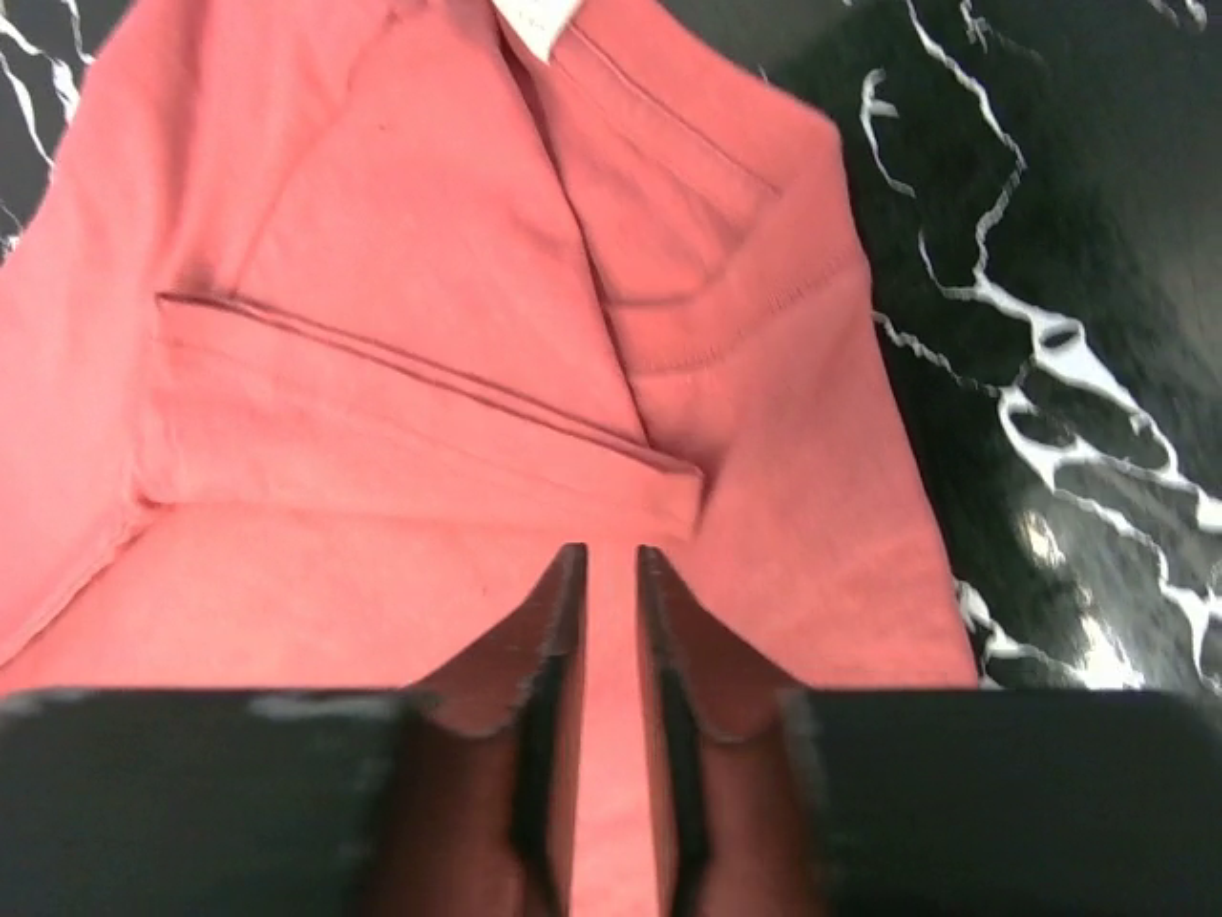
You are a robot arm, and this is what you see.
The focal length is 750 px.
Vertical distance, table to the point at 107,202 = 17mm.
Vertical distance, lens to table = 187mm.
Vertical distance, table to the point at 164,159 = 16mm.
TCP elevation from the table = 58mm.
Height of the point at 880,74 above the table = 0mm.
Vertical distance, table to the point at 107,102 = 26mm.
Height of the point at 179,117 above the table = 16mm.
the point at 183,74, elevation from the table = 17mm.
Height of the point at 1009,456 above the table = 0mm.
